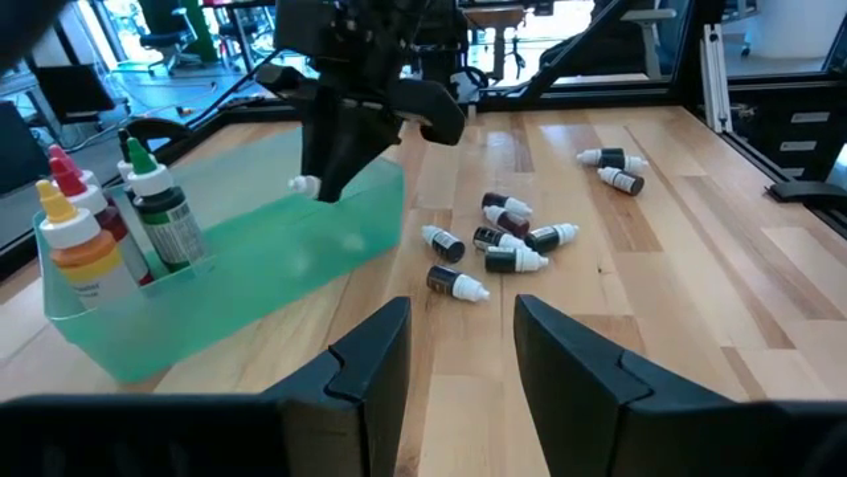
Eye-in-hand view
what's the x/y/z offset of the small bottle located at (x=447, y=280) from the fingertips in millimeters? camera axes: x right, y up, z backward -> [6, -8, -203]
